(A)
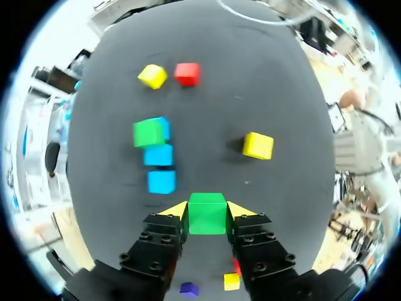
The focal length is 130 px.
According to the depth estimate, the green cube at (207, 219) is 9.6 centimeters from the camera.
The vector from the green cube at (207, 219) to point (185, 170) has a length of 11.0 centimeters.
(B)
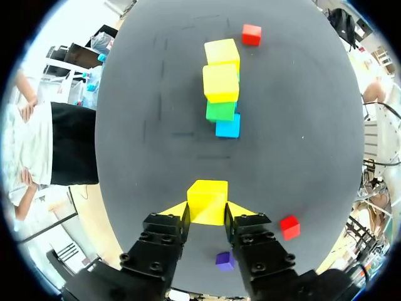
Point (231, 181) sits 20.2 centimeters from the camera.
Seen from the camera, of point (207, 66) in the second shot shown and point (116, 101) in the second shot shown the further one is point (116, 101) in the second shot shown.
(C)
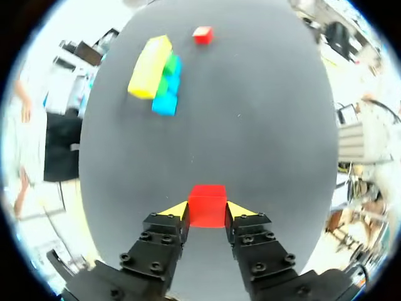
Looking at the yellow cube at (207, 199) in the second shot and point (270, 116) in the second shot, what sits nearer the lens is the yellow cube at (207, 199) in the second shot.
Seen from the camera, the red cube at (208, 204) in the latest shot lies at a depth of 10.7 centimeters.
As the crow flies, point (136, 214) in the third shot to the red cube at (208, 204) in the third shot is 21.1 centimeters.
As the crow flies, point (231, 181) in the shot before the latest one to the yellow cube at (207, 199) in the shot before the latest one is 10.7 centimeters.
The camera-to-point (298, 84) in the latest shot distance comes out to 18.2 centimeters.
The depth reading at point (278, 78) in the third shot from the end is 19.9 centimeters.
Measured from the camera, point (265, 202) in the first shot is 19.0 centimeters away.
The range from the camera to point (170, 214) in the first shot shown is 8.3 centimeters.
